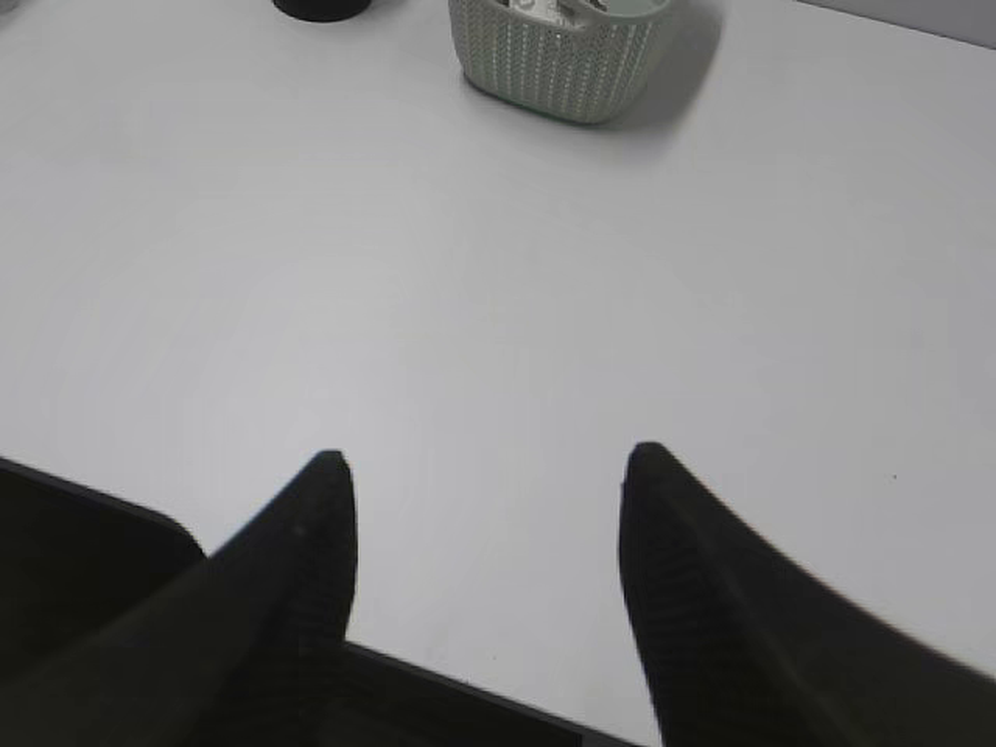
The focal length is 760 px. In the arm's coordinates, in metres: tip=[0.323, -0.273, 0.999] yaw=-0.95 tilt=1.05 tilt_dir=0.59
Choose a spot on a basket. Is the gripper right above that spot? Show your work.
Basket: pixel (576, 61)
Spot straight below the gripper: (461, 738)
Gap right in the picture: about 0.065 m
Gap up in the picture: about 0.361 m
Picture right, in the arm's axes = (cos(yaw), sin(yaw)) = (cos(-0.95), sin(-0.95)) = (0.582, -0.813)
Picture up, in the arm's axes = (-sin(yaw), cos(yaw)) = (0.813, 0.582)
Move = gap right * picture right + gap up * picture up = 0.065 * (0.582, -0.813) + 0.361 * (0.813, 0.582) = (0.331, 0.157) m
New position = tip + move = (0.323, -0.273) + (0.331, 0.157) = (0.654, -0.116) m
Length of the move = sqrt(0.331^2 + 0.157^2) = 0.366 m
Lined up (within 0.02 m)? 0.366 >= 0.02, so no
